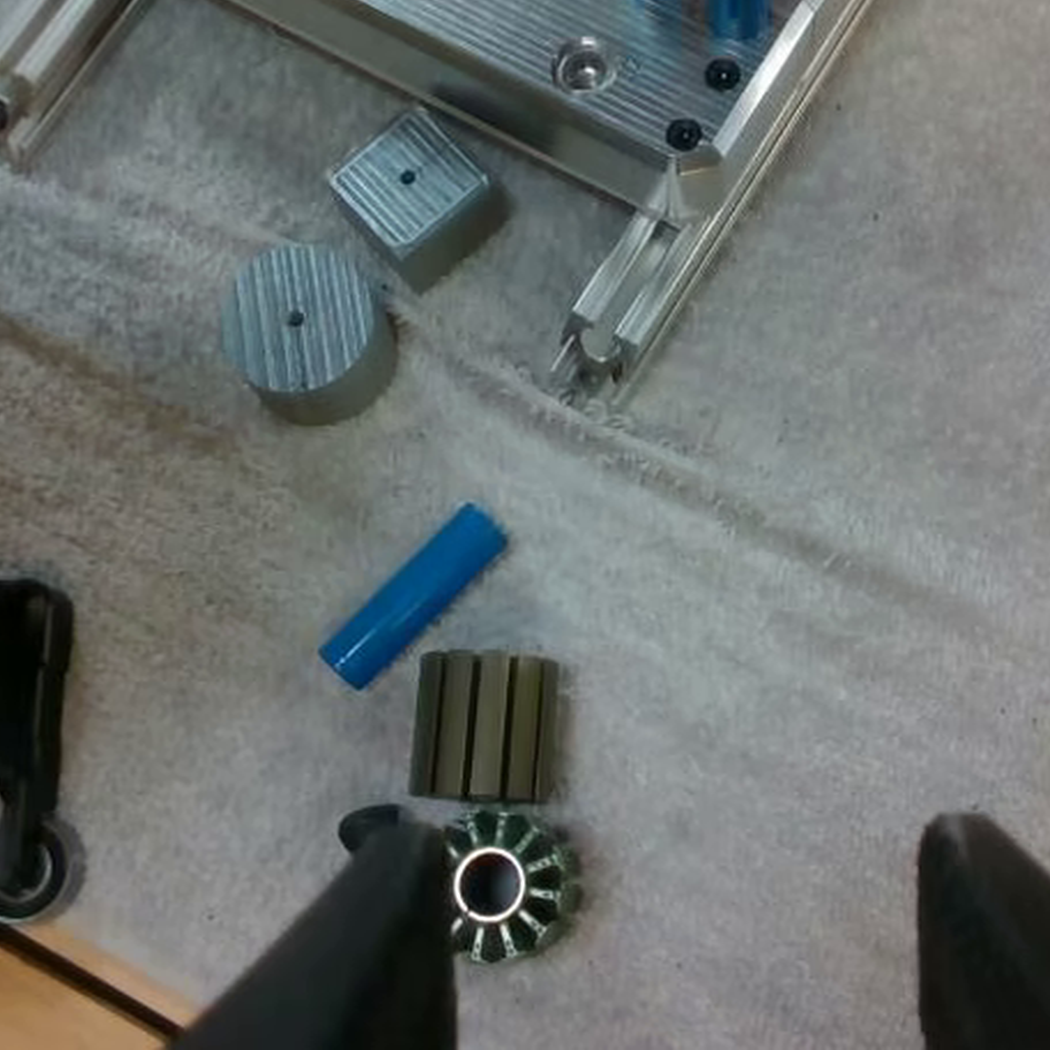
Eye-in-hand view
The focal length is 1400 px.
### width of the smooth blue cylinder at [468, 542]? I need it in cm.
1.8 cm

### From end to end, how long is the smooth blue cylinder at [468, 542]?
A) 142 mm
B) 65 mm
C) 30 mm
B

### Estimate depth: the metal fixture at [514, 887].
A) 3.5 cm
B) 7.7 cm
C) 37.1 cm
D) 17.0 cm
C

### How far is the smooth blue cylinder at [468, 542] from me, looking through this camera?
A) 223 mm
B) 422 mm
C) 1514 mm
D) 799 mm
B

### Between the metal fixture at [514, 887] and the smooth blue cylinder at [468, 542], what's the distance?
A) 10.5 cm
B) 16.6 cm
A

